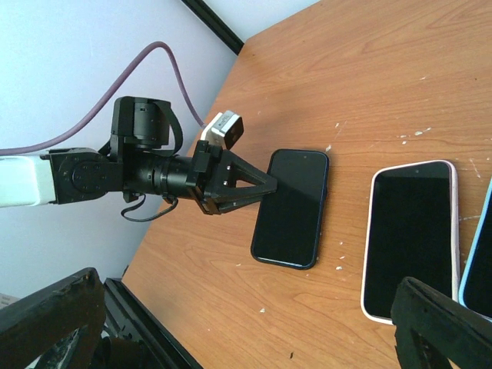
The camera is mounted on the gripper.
In this image, the blue-edged phone near (x=475, y=287) sits on the gripper's right.
In the pointing direction, the distance still to close between the jaws and the blue-edged phone near (x=475, y=287) is 3.5 in.
The side offset from the fingertips to the black phone case near (x=303, y=151) works out to 2.8 in right.
In the gripper's frame, the blue-edged phone near (x=475, y=287) sits relative to its pointing line, up or down, at 3.7 in down.
